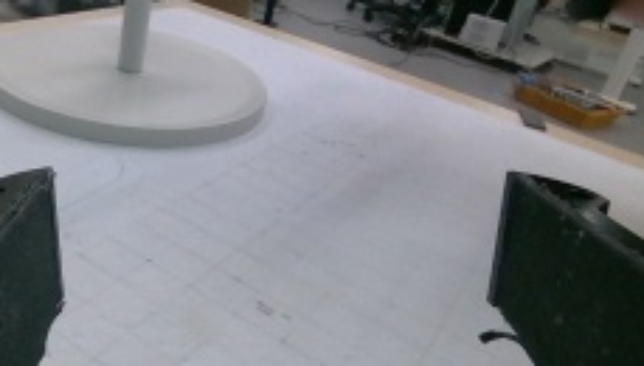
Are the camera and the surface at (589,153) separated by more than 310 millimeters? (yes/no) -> Yes
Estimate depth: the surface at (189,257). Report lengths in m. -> 0.277 meters
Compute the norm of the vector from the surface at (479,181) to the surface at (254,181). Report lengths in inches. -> 6.5 inches
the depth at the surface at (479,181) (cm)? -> 43.8 centimeters
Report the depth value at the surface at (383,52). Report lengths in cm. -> 321.7 centimeters
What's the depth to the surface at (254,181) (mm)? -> 359 millimeters
